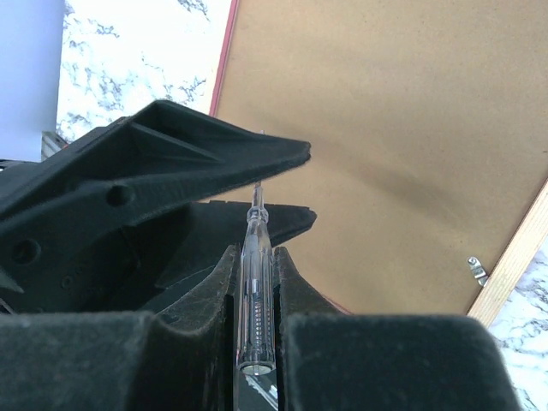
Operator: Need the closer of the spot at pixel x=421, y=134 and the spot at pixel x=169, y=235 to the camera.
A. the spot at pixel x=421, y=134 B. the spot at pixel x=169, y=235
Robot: B
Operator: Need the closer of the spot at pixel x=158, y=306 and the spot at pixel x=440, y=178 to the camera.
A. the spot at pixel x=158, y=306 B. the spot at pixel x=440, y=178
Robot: A
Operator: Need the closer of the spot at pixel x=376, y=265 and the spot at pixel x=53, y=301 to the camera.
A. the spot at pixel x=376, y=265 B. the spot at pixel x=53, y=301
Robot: B
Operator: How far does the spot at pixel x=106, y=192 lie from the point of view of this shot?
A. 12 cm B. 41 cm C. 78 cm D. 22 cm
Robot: A
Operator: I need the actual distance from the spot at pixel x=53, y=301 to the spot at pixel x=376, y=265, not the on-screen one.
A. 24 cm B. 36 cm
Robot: A
